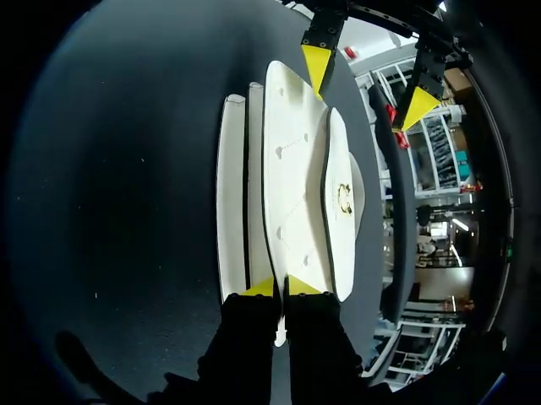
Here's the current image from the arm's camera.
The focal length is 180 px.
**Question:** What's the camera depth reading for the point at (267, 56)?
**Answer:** 18.0 cm.

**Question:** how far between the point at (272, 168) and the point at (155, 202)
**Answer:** 8.3 cm.

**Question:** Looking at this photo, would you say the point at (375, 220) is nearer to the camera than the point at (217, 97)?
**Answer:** No.

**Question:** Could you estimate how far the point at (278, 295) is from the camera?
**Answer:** 8.7 cm.

